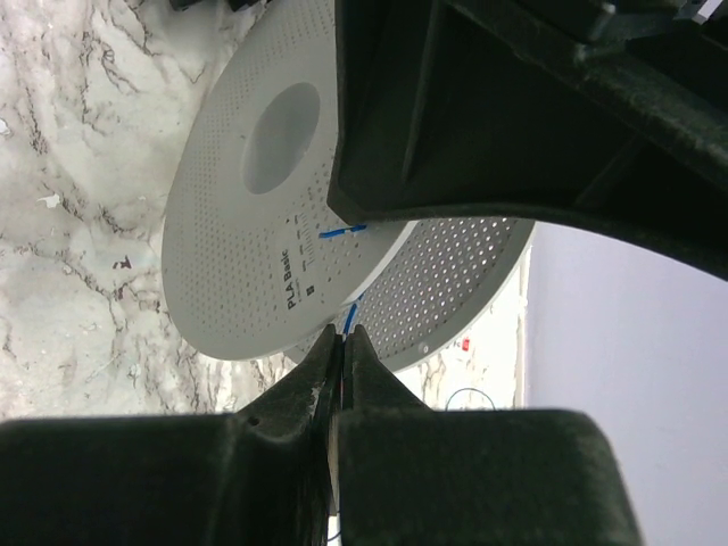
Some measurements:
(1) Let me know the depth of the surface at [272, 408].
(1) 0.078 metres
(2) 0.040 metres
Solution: (1)
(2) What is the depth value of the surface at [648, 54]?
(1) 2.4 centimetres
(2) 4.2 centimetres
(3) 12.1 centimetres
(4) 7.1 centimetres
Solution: (4)
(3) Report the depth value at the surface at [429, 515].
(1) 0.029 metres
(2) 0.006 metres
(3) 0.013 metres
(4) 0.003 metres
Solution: (1)
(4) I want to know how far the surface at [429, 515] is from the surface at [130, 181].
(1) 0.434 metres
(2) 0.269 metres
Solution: (2)
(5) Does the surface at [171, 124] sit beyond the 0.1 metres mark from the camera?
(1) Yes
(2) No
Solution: (1)
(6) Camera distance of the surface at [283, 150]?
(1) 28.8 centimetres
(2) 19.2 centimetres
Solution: (2)
